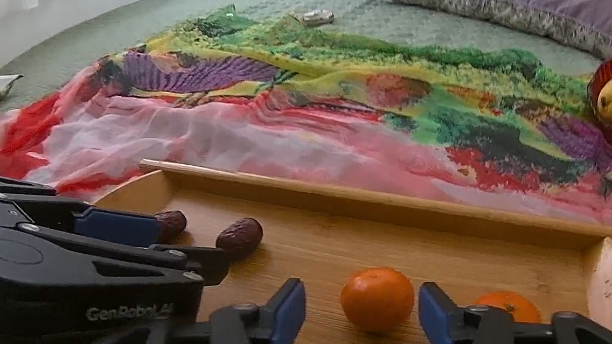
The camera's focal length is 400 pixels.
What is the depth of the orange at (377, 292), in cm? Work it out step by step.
Physical size ≈ 3.3 cm
Endpoints: (377, 267), (377, 332)
Size in the image = 332 - 267 = 65 px
Depth = focal length × physical size / size in the image = 400 × 3.3 / 65 = 20.3 cm
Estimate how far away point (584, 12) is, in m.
0.591
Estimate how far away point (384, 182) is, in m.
0.299
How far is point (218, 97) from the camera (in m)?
0.438
